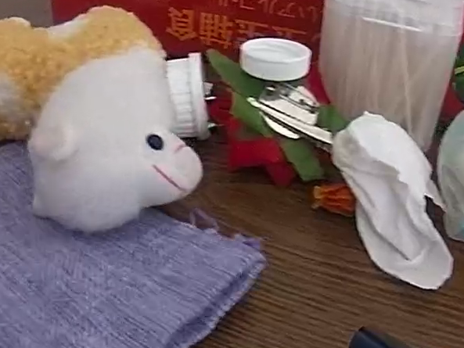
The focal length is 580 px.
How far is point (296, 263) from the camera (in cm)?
21.7
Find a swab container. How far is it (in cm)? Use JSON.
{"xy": [391, 51], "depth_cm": 24.4}
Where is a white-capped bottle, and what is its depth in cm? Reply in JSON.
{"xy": [274, 62], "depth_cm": 23.7}
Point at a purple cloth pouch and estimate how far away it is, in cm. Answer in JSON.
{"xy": [74, 285], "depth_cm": 19.3}
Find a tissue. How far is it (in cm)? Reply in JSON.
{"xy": [395, 207], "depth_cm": 21.7}
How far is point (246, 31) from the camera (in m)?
0.330
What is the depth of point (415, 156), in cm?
21.6
